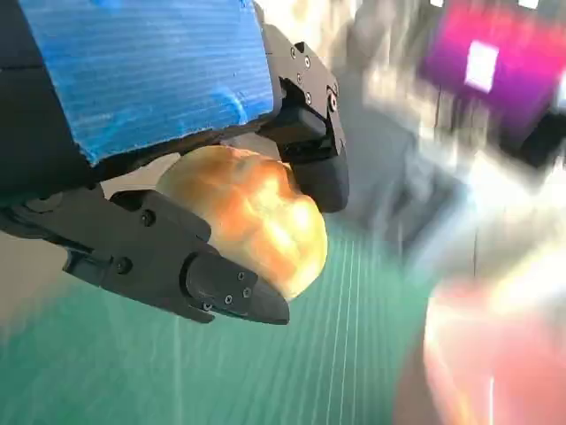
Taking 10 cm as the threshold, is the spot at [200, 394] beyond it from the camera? Yes.
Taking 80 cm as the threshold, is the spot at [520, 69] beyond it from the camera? Yes.
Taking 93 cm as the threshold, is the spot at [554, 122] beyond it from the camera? Yes.
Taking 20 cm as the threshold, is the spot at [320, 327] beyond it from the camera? Yes.
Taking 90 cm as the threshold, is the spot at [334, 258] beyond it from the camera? No.
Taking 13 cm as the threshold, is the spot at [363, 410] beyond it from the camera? Yes.
